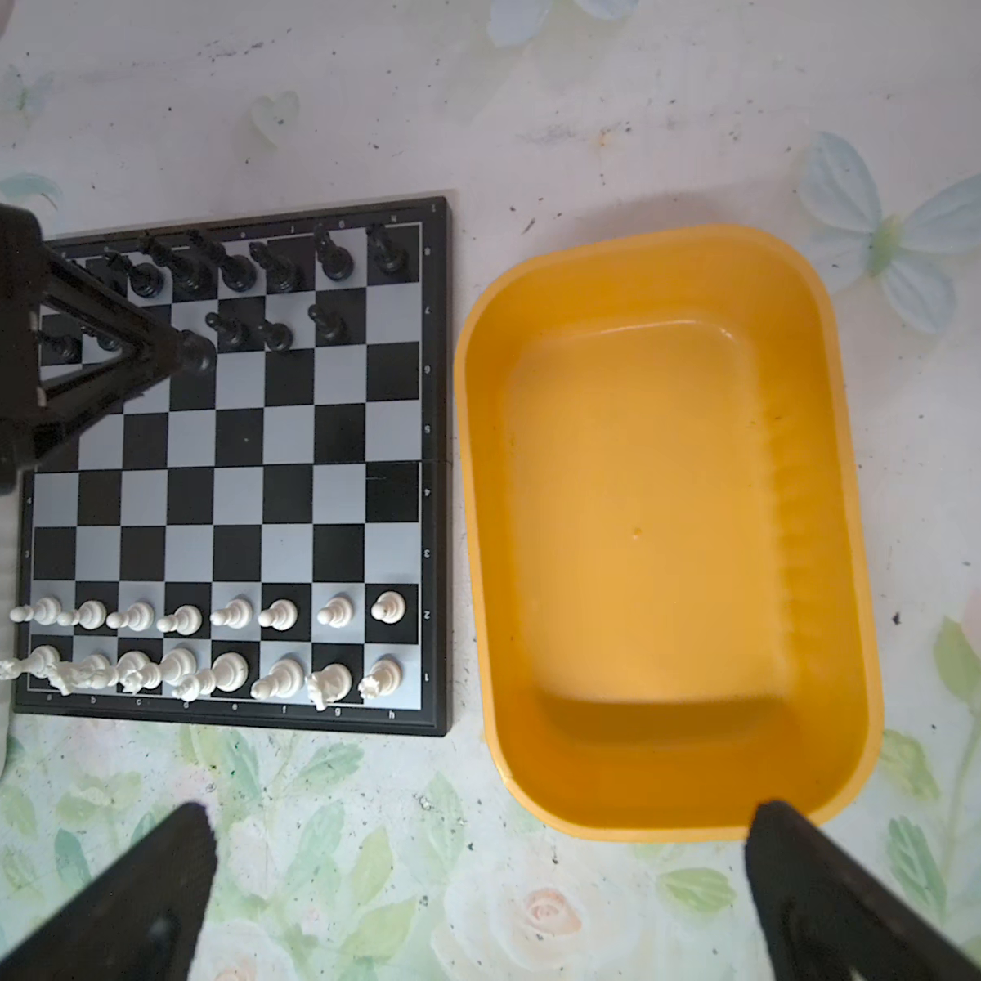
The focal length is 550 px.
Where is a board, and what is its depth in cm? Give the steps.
Pixel: (264, 481)
Endpoints: (231, 723), (233, 221)
Apparent size = √((233 - 231)² + (723 - 221)²) = 502 px
True size ≈ 28.1 cm
Distance = focal length × true size / apparent size = 550 × 28.1 / 502 = 30.8 cm
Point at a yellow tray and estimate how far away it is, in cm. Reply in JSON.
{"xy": [678, 651], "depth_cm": 29.4}
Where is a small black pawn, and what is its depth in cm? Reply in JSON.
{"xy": [280, 271], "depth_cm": 31.6}
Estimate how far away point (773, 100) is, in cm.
30.2
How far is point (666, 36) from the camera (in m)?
0.313
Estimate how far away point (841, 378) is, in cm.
22.8
